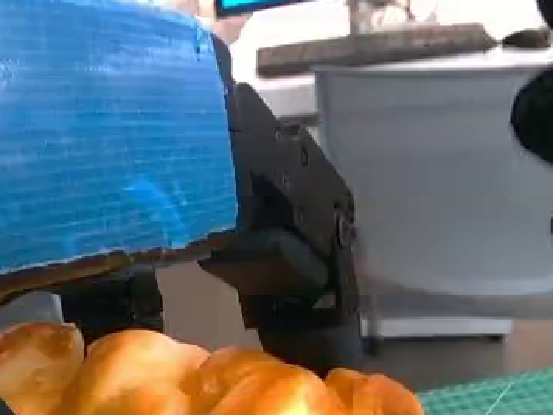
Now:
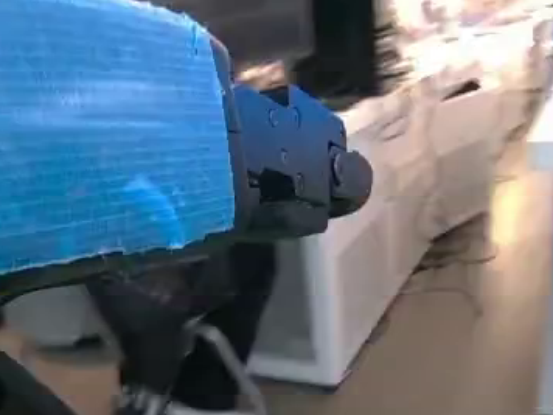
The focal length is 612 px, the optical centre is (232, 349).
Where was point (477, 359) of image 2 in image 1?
[217, 297]
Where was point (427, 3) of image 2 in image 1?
out of view
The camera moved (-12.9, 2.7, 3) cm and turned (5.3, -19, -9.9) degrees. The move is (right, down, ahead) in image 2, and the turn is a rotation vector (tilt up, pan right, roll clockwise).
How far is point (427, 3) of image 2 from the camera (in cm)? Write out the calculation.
Same point in image 1: out of view, so can't triangulate
Depth ≈ 210.3 cm
